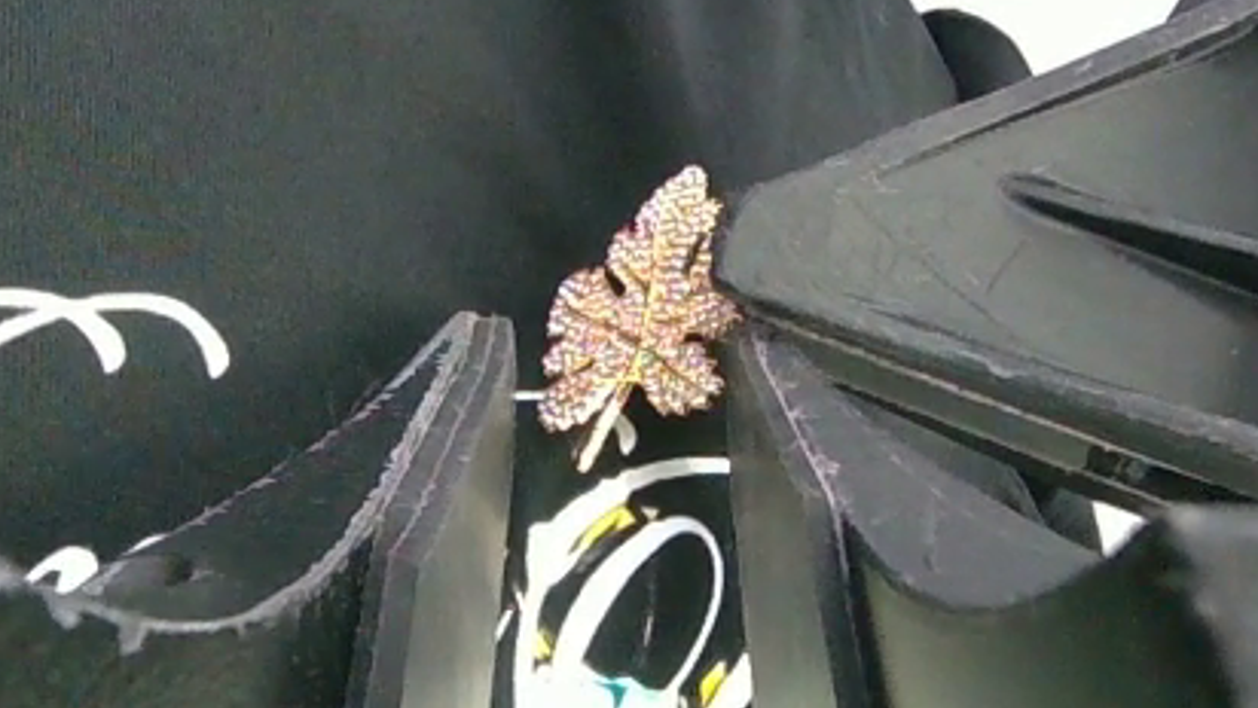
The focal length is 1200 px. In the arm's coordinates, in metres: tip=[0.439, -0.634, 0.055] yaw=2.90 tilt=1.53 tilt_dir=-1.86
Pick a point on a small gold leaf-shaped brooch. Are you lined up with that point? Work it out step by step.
Small gold leaf-shaped brooch: pixel (642, 318)
Going straight down, the gripper lands at: (617, 348)
Error right in the image ~ 0.011 m
Error up in the image ~ 0.012 m
Image right, in the arm's axes = (cos(yaw), sin(yaw)) = (cos(2.90), sin(2.90)) = (-0.971, 0.239)
Image up, in the arm's axes = (-sin(yaw), cos(yaw)) = (-0.239, -0.971)
Move = error right * image right + error up * image up = 0.011 * (-0.971, 0.239) + 0.012 * (-0.239, -0.971) = (-0.014, -0.009) m
Target = tip + move = (0.439, -0.634) + (-0.014, -0.009) = (0.425, -0.643) m
Length of the move = sqrt((-0.014)**2 + (-0.009)**2) = 0.017 m
Lined up (within 0.02 m)? 0.017 < 0.02, so yes
